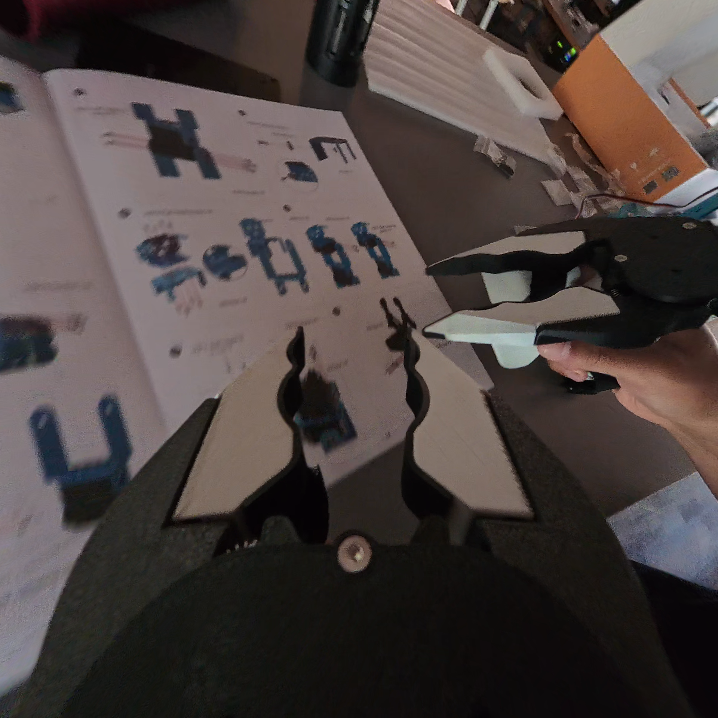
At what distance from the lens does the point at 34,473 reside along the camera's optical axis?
11.5cm

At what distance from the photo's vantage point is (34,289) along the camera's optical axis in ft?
0.445

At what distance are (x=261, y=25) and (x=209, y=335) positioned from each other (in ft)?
1.069

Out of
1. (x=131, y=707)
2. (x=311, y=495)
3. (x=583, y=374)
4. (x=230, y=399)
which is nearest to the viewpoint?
(x=131, y=707)

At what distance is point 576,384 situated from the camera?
0.875 feet

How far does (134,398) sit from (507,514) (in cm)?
15.3

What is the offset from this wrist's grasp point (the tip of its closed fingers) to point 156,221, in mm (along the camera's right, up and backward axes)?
(-116, 64, -19)

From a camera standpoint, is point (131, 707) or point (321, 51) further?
point (321, 51)

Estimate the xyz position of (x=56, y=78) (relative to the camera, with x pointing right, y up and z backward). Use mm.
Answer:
(-178, 165, -177)

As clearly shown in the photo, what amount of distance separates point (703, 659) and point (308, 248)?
1.338ft

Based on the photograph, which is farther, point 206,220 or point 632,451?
point 632,451

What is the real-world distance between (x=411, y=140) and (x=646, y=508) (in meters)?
2.566

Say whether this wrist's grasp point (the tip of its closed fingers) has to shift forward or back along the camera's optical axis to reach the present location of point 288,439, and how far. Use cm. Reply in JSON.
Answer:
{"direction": "back", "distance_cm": 7.5}

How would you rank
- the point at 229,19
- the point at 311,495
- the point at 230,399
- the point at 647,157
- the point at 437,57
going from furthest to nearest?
1. the point at 647,157
2. the point at 437,57
3. the point at 229,19
4. the point at 311,495
5. the point at 230,399

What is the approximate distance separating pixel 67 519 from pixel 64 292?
0.325 feet

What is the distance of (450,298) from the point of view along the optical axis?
0.833ft

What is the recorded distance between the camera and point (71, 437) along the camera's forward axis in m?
0.123

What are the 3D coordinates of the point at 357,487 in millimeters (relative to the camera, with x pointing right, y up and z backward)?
(-1, -72, -168)

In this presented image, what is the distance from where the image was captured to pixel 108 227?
0.525 feet

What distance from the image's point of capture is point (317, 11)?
262 mm

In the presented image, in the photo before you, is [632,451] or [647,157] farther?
[647,157]

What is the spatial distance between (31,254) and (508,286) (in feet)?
0.920

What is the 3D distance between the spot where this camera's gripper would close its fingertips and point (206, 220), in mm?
122

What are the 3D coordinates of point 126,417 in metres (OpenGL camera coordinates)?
(-0.103, -0.026, -0.133)

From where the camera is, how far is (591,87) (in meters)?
0.508

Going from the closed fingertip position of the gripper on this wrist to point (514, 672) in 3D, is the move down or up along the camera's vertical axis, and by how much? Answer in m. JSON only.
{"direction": "down", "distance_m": 0.056}

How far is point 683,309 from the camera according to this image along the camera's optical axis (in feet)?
0.487
